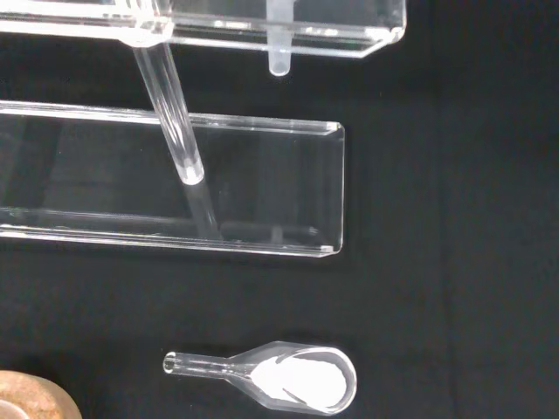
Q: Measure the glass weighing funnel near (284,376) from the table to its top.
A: 1.5 centimeters.
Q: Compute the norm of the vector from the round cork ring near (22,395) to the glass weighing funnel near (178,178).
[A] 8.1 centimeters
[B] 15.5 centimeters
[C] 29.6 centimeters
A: B
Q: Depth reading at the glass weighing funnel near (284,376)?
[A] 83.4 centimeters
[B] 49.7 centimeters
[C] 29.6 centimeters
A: C
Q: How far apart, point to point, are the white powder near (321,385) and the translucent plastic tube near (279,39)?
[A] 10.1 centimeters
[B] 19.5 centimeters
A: B
